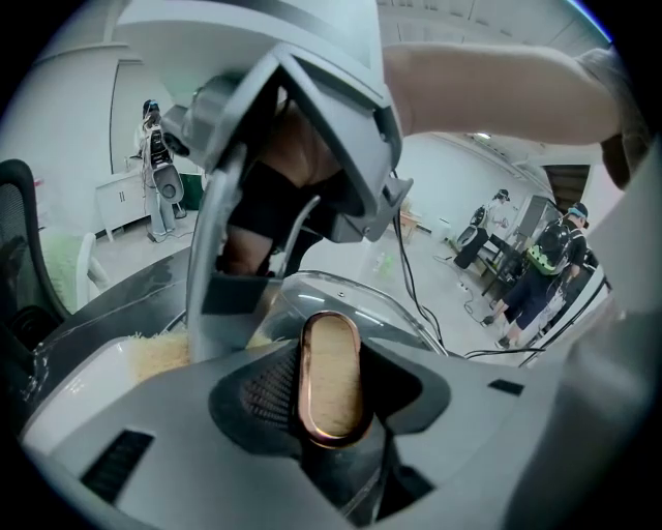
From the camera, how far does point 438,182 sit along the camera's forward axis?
3.238 metres

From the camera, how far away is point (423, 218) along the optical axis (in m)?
3.725

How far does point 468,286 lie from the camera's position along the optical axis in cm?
194.3

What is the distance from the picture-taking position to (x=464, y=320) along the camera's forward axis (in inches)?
52.32

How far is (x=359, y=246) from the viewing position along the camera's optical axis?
93.3 cm

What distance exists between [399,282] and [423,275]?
20.30 inches

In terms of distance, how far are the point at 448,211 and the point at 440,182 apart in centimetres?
78.3

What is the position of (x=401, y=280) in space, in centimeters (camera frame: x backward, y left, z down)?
(-172.1, -85.2, 19.5)

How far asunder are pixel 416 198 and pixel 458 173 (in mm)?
1322

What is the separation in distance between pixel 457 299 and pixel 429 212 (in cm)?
288.0

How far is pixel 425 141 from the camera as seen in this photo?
293.2cm

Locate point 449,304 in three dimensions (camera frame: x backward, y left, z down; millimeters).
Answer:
(-1503, -1386, 479)

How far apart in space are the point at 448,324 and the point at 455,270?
5.018 feet

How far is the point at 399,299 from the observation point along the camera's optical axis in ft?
4.677

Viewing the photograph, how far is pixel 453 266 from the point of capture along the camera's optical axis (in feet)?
7.893

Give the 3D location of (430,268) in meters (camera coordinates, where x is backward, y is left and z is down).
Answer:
(-2.127, -1.549, 0.080)

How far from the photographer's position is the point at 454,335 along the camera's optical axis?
1140mm

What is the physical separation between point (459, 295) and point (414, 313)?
3.386 ft
